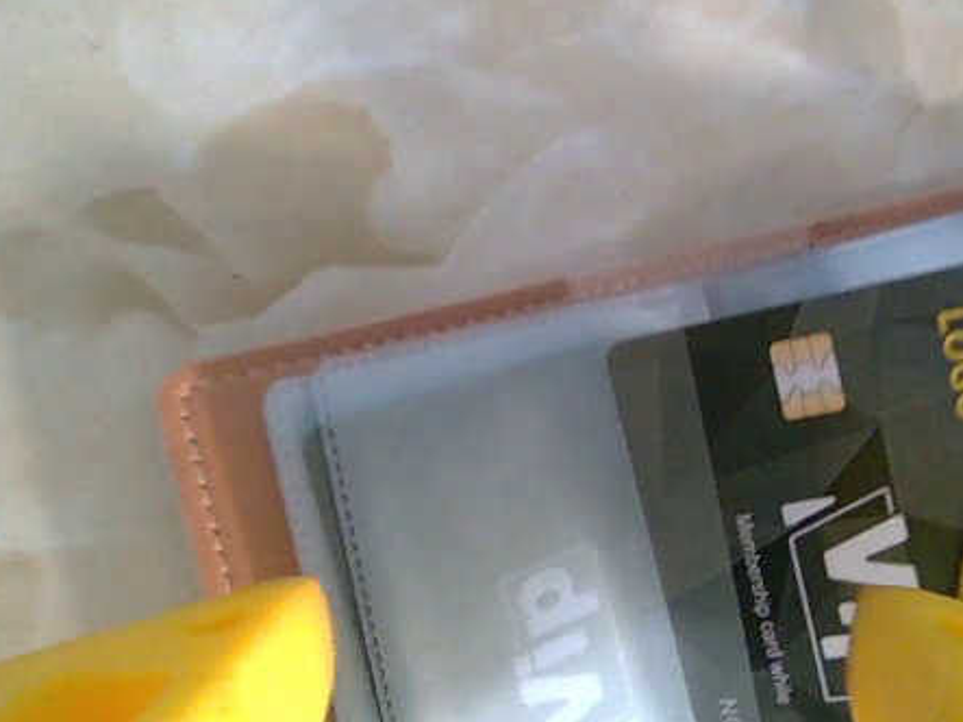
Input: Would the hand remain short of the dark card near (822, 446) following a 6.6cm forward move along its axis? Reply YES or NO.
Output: NO
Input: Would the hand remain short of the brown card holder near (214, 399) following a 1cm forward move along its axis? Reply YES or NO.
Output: YES
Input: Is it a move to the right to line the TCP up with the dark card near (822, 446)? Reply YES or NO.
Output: YES
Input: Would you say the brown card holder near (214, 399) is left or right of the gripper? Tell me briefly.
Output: Relative to my fingers, the brown card holder near (214, 399) is on my left.
